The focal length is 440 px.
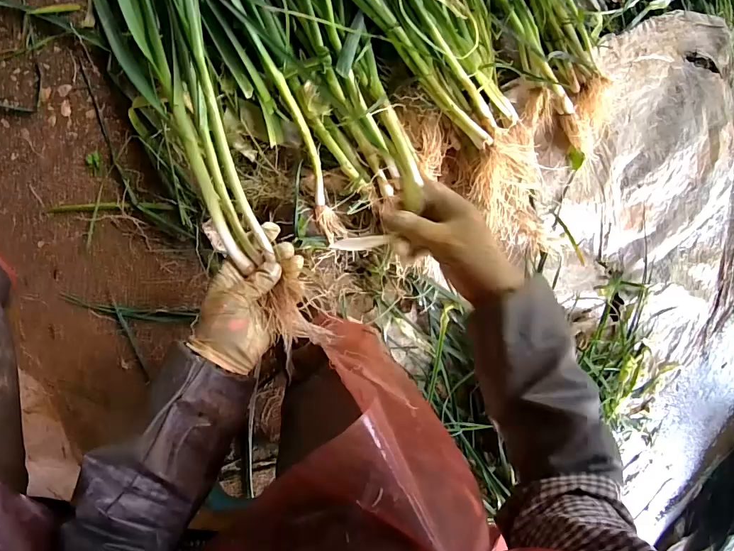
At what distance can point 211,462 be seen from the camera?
0.353m

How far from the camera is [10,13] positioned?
34.7cm

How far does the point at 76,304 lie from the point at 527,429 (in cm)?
58.1

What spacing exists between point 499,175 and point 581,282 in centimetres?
29.9

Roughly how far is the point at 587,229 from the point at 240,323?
58.4cm

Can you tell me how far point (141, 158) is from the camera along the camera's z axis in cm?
47.1

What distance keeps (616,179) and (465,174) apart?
315 millimetres

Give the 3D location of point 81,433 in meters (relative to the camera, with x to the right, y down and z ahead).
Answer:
(-0.460, 0.290, 0.592)

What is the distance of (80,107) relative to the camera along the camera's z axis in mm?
423

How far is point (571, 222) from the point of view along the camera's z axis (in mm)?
646

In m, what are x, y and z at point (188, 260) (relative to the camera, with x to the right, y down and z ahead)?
(-0.229, -0.016, 0.531)

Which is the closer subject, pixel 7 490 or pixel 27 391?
pixel 7 490

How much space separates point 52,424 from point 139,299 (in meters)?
0.293

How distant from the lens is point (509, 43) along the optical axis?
0.543 meters

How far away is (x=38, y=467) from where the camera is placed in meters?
0.544

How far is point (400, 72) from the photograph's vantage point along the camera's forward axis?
0.498 meters

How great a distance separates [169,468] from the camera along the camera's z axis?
0.315m

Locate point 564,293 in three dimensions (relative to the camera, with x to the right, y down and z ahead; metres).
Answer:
(0.329, 0.038, 0.671)

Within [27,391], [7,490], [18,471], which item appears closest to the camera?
[7,490]

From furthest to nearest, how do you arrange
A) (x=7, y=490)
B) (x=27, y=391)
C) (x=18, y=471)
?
(x=27, y=391)
(x=18, y=471)
(x=7, y=490)

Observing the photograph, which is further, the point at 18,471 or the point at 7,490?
the point at 18,471

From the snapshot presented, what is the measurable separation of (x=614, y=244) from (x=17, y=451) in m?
0.925
